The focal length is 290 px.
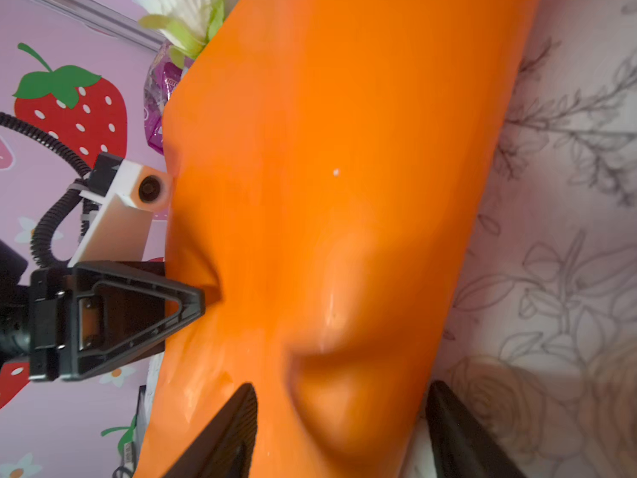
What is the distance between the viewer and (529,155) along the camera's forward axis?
0.077 m

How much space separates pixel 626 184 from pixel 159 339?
8.55 inches

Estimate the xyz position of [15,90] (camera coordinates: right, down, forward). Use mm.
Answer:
(-540, -251, 565)

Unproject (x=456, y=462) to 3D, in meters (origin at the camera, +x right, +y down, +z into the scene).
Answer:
(0.036, 0.054, 0.072)

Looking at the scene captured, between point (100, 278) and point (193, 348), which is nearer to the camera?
point (100, 278)

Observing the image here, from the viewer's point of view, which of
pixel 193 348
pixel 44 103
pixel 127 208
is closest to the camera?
pixel 193 348

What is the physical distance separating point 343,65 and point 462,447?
0.311 feet

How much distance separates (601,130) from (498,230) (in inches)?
1.30

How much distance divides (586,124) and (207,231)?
7.53 inches

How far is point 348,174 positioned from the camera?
0.079m

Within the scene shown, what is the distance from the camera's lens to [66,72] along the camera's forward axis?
0.598m

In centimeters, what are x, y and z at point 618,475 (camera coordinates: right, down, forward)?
(6.7, 4.9, 5.8)

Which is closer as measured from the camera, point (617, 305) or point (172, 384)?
point (617, 305)

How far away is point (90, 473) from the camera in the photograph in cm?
68.0

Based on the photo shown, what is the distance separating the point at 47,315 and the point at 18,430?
663mm

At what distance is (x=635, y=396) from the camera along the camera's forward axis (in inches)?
2.23

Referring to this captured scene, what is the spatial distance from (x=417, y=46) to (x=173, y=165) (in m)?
0.212

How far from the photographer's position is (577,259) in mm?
67

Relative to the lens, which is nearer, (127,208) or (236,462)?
(236,462)

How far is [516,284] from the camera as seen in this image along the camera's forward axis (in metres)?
0.078

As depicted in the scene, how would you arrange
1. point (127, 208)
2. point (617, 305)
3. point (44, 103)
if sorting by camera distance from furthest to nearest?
1. point (44, 103)
2. point (127, 208)
3. point (617, 305)

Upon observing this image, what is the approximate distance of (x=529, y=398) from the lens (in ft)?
0.240

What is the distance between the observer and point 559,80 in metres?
0.073
